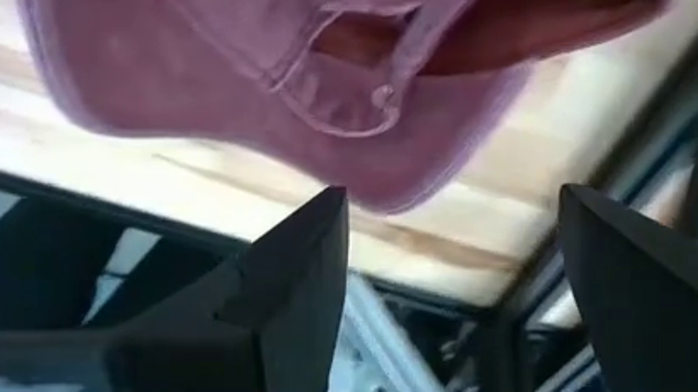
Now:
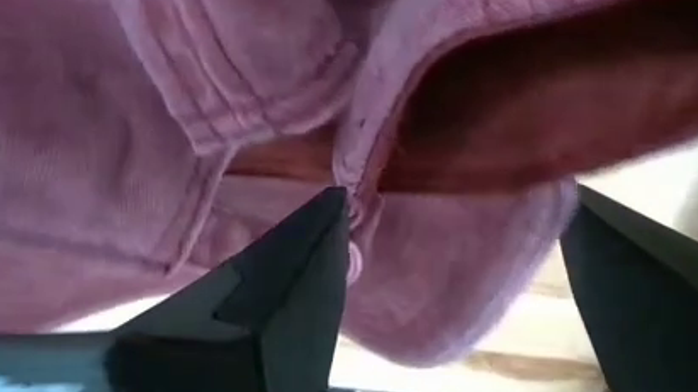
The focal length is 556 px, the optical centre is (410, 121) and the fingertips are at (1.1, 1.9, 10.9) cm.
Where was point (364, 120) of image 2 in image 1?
[430, 25]
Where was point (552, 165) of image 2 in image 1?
[525, 52]
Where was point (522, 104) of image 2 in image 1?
[515, 17]
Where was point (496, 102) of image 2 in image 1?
[501, 15]
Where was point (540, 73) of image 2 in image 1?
[529, 2]
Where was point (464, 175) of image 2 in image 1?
[472, 60]
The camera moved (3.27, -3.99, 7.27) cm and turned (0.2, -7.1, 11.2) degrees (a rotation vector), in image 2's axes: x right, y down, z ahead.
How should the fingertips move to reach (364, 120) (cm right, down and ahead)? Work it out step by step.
In image 1: (430, 25)
Lens distortion: small
Corrected for the turn = (430, 25) rotated by (-0.2, 7.1, -11.2) degrees = (480, 17)
Parallax in x = 480 - 364 = 116 px
Pixels from centre = 480 - 410 = 70 px
Depth = (focal length * move right - pixels from centre * move ahead) / parallax = (556 * 3.27 - 70 * 7.27) / 116 = (1818.12 - 508.9) / 116 = 1309.22 / 116 = 11.3 cm
Right of the camera = (x - centre x) * depth / focal length = (364 - 410) * 11.3 / 556 = -0.9 cm
Down from the camera = (y - centre y) * depth / focal length = (120 - 121) * 11.3 / 556 = 0.0 cm
From the fingertips = (right, down, depth) - fingertips = (-0.9, 0.0, 11.3) - (1.1, 1.9, 10.9) = (-2.0, -1.9, 0.4) cm
Is that point where the fingertips would close? maybe
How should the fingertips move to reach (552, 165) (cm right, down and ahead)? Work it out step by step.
In image 1: (525, 52)
Lens distortion: small
Corrected for the turn = (525, 52) rotated by (-0.2, 7.1, -11.2) degrees = (582, 23)
Parallax in y = 23 - 165 = -142 px
Pixels from centre = 23 - 121 = -98 px
Depth = (focal length * move down - pixels from centre * move ahead) / parallax = (556 * (-3.99) - (-98) * 7.27) / (-142) = (-2218.44 - (-712.46)) / (-142) = -1505.98 / (-142) = 10.6 cm
Right of the camera = (x - centre x) * depth / focal length = (552 - 410) * 10.6 / 556 = 2.7 cm
Down from the camera = (y - centre y) * depth / focal length = (165 - 121) * 10.6 / 556 = 0.8 cm
From the fingertips = (right, down, depth) - fingertips = (2.7, 0.8, 10.6) - (1.1, 1.9, 10.9) = (1.6, -1.1, -0.3) cm
Is that point where the fingertips would close? maybe
